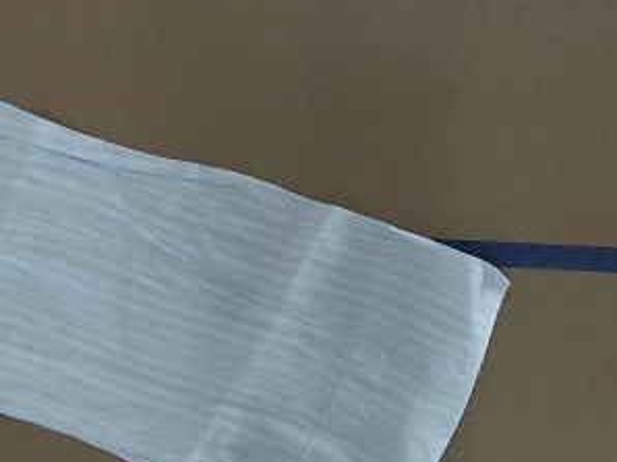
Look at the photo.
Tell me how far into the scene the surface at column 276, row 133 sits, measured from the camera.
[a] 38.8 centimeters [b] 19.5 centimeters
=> a
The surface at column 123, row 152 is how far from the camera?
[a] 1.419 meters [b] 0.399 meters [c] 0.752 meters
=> b
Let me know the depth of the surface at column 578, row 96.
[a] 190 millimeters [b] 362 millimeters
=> b
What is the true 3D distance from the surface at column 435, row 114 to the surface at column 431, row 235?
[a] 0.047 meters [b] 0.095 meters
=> a
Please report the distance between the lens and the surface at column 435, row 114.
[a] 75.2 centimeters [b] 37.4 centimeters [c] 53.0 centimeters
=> b
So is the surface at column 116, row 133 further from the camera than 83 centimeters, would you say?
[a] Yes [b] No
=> b
